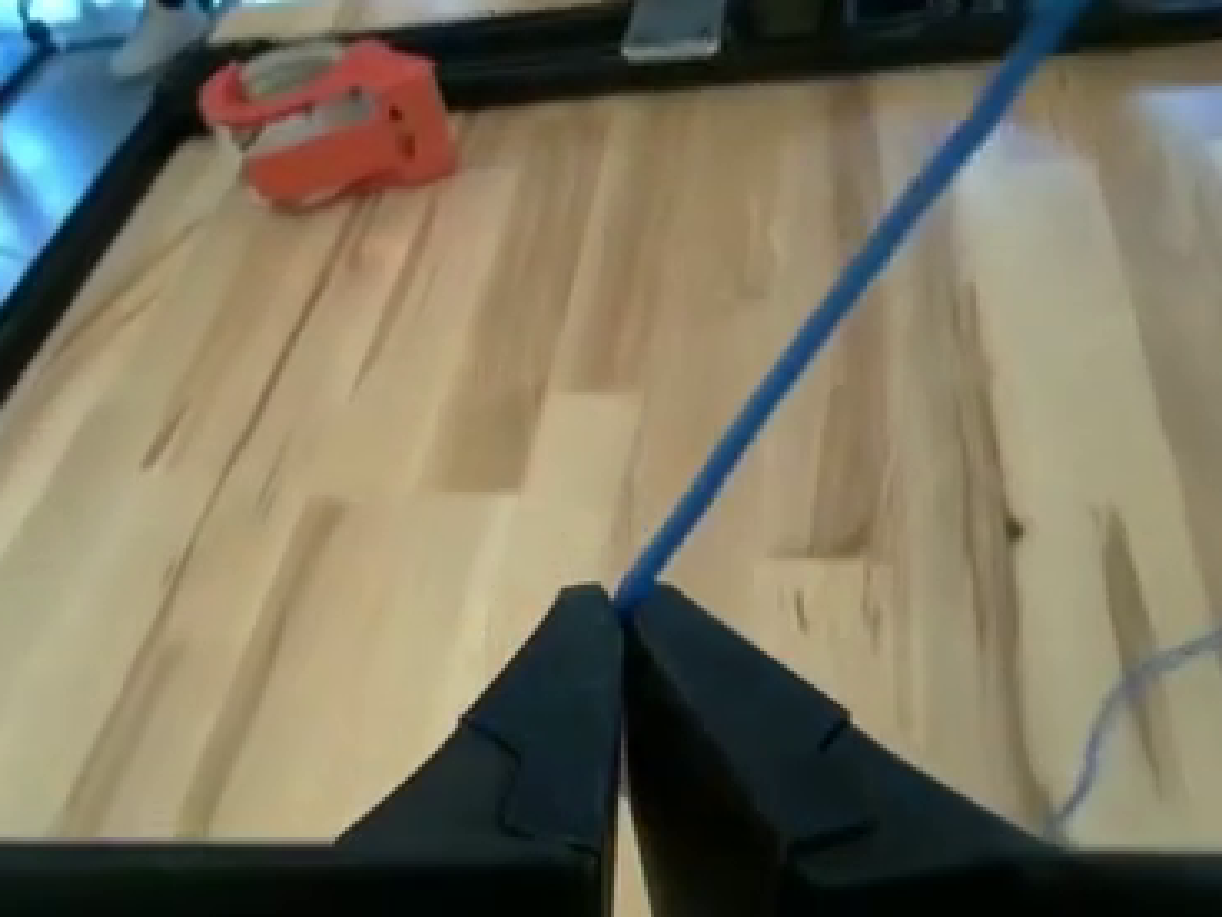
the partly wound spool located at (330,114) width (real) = 114 mm.
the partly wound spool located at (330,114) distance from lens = 537 mm.
